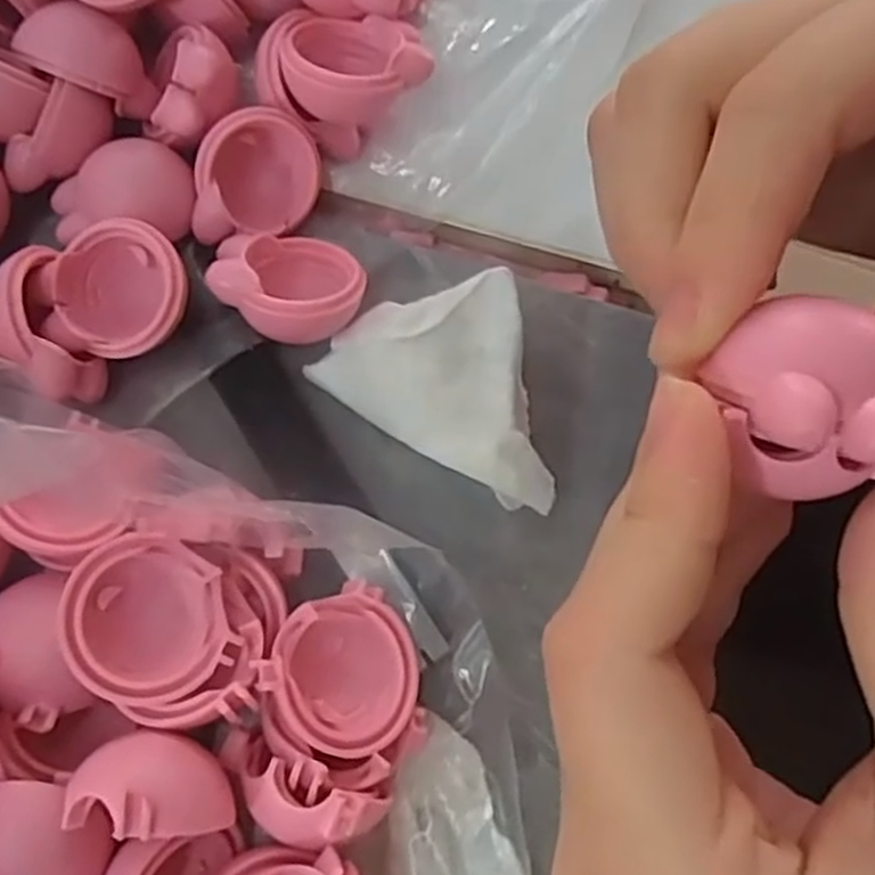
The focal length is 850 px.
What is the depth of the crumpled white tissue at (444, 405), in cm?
18.9
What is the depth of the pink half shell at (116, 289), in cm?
18.9
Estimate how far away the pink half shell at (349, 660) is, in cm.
16.1
